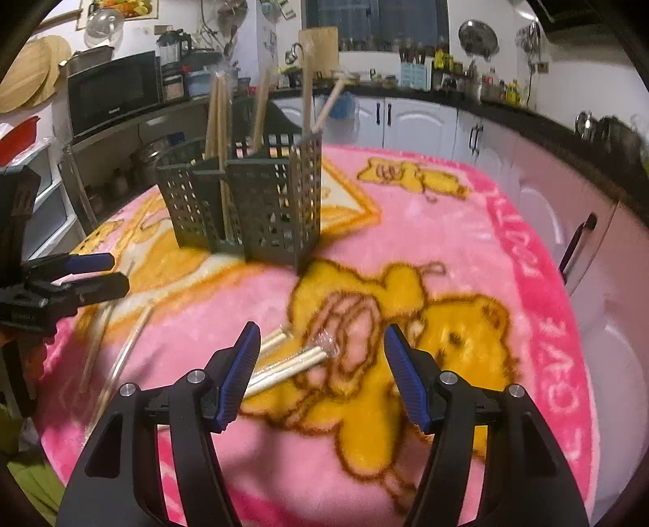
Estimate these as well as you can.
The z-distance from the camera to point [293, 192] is 187mm.
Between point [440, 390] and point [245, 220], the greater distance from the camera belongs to point [245, 220].
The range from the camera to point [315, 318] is 196mm.
